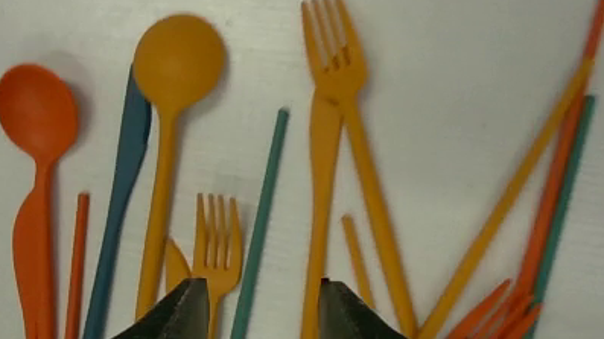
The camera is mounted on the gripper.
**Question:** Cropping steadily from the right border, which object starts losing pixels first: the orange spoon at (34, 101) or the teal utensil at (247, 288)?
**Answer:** The teal utensil

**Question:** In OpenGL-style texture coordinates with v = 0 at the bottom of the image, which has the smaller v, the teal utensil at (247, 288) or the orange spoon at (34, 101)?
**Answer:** The teal utensil

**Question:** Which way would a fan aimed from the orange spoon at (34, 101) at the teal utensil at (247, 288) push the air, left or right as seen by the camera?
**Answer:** Right

